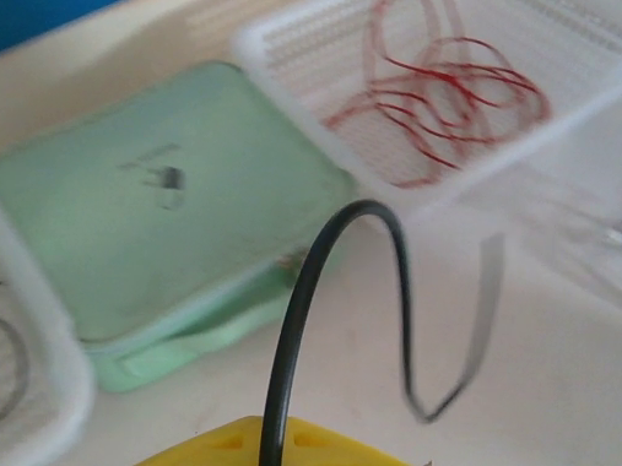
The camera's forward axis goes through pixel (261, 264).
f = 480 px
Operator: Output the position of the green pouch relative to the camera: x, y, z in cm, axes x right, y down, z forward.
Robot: [-7.9, -4.2, 36.9]
